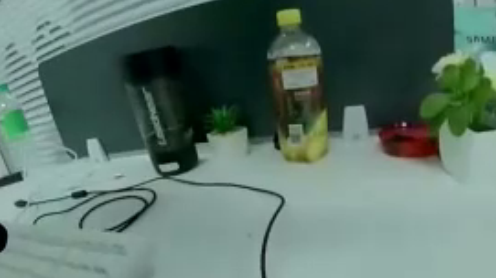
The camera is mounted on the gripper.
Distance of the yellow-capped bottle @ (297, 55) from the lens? 31.8 cm
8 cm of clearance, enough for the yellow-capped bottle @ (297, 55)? yep
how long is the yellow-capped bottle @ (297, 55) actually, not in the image 19.9 cm
